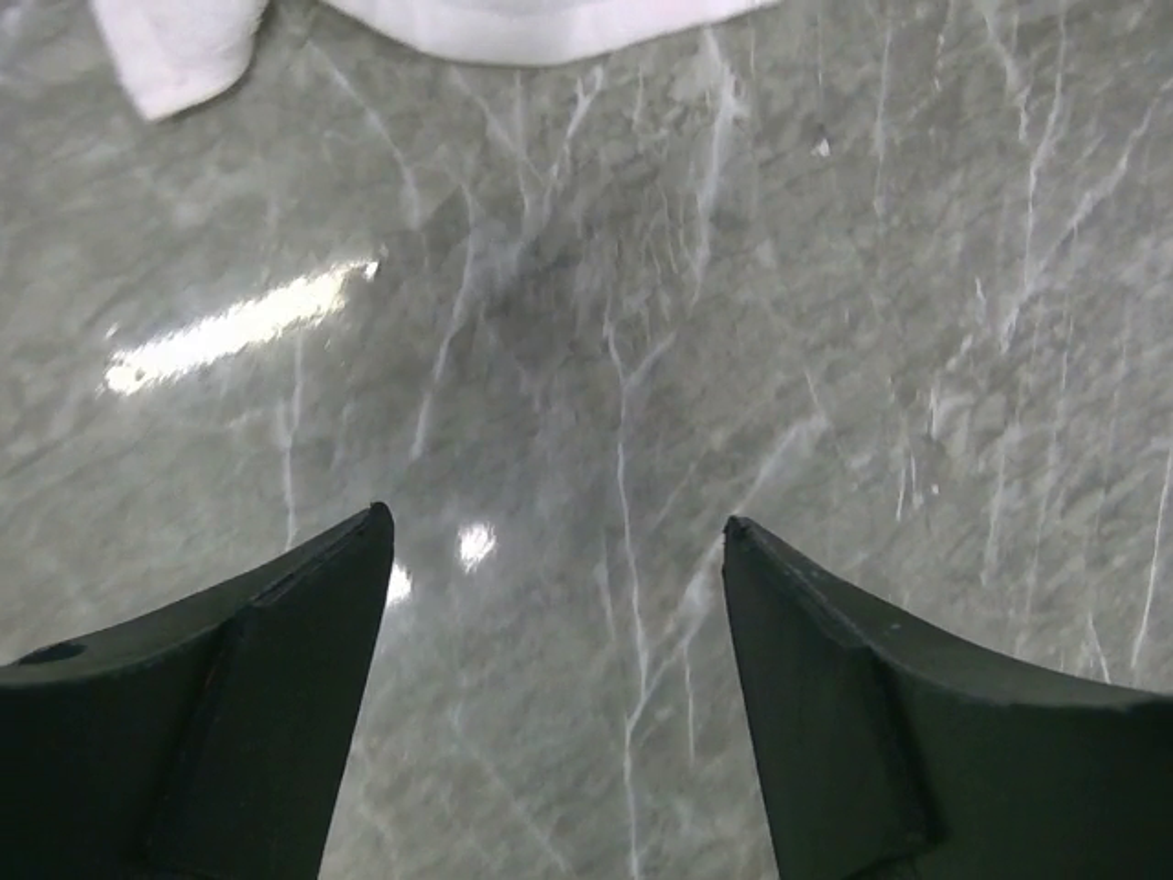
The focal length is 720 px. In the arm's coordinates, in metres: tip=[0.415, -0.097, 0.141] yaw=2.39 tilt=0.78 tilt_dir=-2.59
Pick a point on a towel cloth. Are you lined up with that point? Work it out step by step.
Towel cloth: pixel (180, 54)
Where the gripper would land if lowered vertically: (486, 446)
Error right in the image ≈ -0.093 m
Error up in the image ≈ 0.123 m
Image right, in the arm's axes = (cos(yaw), sin(yaw)) = (cos(2.39), sin(2.39)) = (-0.731, 0.683)
Image up, in the arm's axes = (-sin(yaw), cos(yaw)) = (-0.683, -0.731)
Move = error right · image right + error up · image up = -0.093 · (-0.731, 0.683) + 0.123 · (-0.683, -0.731) = (-0.016, -0.153) m
Target = tip + move = (0.415, -0.097) + (-0.016, -0.153) = (0.399, -0.250) m
Distance to move = √((-0.016)² + (-0.153)²) = 0.154 m
Lined up (within 0.02 m)? 0.154 ≥ 0.02, so no
